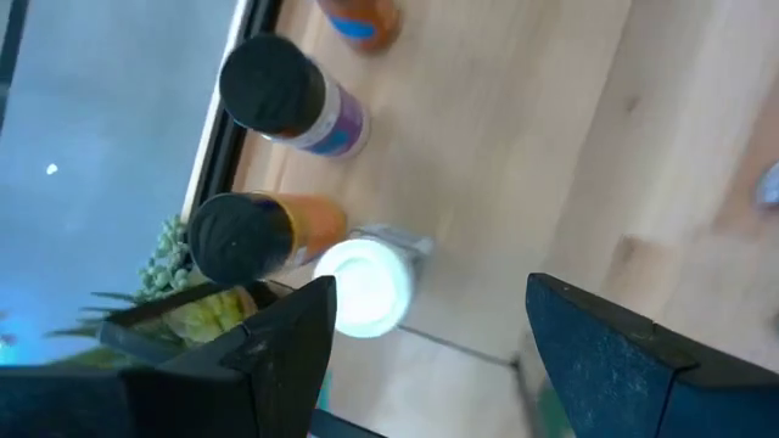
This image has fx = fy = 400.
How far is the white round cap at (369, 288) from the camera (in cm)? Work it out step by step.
Actual size ≈ 4.3 cm
Edges: (349, 240), (387, 331)
Size in the image = √((387 − 349)² + (331 − 240)²) = 99 px
Depth = focal length × actual size ÷ size in the image = 400 × 4.3 ÷ 99 = 17.4 cm
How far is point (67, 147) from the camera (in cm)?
131.8
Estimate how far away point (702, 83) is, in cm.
27.9
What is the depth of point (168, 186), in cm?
124.9
